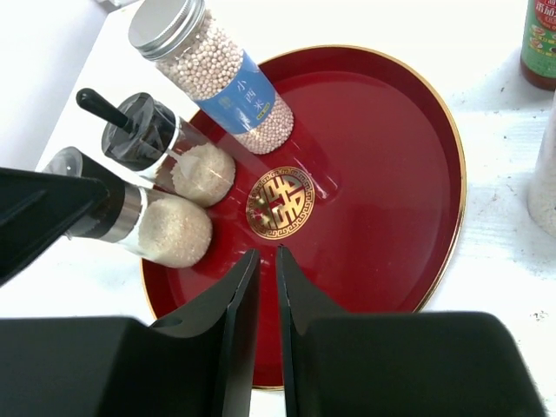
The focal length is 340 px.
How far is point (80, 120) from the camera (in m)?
0.58
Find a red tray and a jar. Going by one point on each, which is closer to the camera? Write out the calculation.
Red tray: at (375, 142), depth ≈ 28.1 cm
Jar: at (178, 35), depth ≈ 21.5 cm
Compare the depths: 21.5 < 28.1
Answer: jar
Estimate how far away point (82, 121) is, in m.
0.57
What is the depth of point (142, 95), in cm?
27.5
